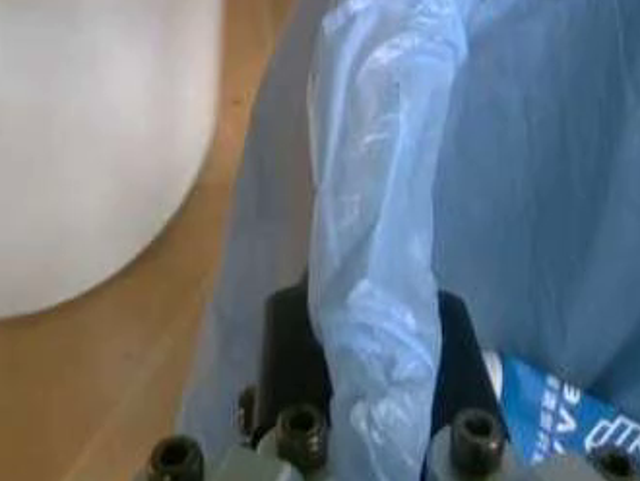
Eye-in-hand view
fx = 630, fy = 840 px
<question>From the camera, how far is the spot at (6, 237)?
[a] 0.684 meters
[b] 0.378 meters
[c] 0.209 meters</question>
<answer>[b] 0.378 meters</answer>
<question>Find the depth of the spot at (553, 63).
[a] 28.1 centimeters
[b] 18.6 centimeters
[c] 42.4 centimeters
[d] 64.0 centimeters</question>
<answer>[b] 18.6 centimeters</answer>
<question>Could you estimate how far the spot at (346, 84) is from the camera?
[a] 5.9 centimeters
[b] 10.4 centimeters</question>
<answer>[b] 10.4 centimeters</answer>
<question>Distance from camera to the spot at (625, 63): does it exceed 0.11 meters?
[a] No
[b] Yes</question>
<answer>[b] Yes</answer>
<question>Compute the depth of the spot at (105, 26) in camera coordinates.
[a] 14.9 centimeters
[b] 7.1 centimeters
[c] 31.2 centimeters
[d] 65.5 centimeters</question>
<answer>[c] 31.2 centimeters</answer>
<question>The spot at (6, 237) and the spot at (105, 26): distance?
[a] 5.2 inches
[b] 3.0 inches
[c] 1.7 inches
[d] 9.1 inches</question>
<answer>[a] 5.2 inches</answer>
